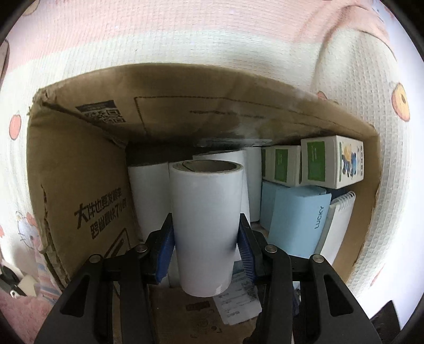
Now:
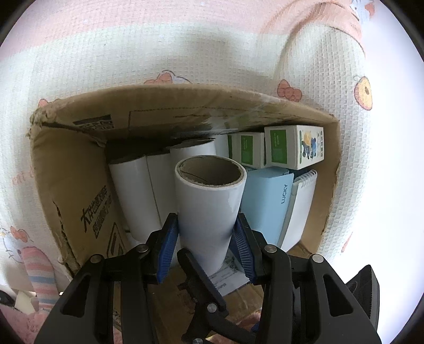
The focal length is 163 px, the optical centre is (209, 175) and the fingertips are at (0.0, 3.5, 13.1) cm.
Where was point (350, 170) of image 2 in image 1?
[390, 192]
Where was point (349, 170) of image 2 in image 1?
[389, 192]
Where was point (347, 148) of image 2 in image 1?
[387, 165]
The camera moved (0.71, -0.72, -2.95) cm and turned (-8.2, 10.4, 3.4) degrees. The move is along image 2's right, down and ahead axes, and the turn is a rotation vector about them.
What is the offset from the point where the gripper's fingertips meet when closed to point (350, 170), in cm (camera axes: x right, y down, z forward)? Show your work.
In image 1: (390, 192)
Lens distortion: too large to triangulate
Depth by eye ≈ 19.1 cm
Right of the camera ≈ 22.7 cm
Down from the camera ≈ -0.9 cm
Offset = (right, down, depth) - fingertips = (22.7, -0.9, 19.1) - (0.0, 3.5, 13.1) = (22.7, -4.4, 6.0) cm
Between the fingers? no
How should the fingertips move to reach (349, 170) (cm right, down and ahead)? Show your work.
In image 1: (389, 192)
Lens distortion: too large to triangulate
Depth by eye ≈ 19.3 cm
Right of the camera ≈ 22.7 cm
Down from the camera ≈ -0.9 cm
Offset = (right, down, depth) - fingertips = (22.7, -0.9, 19.3) - (0.0, 3.5, 13.1) = (22.7, -4.4, 6.2) cm
Between the fingers? no
